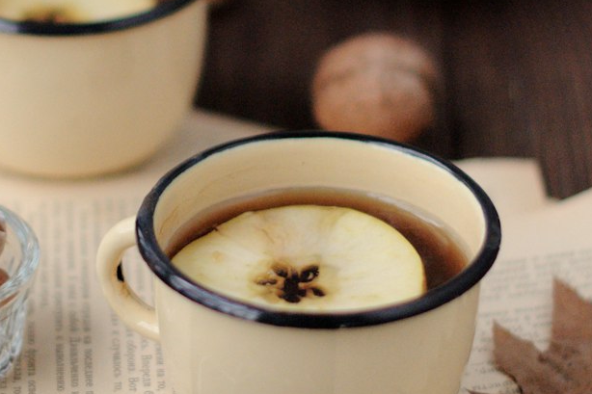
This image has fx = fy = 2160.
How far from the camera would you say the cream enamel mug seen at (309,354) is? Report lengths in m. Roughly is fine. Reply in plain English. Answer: Roughly 0.50 meters.
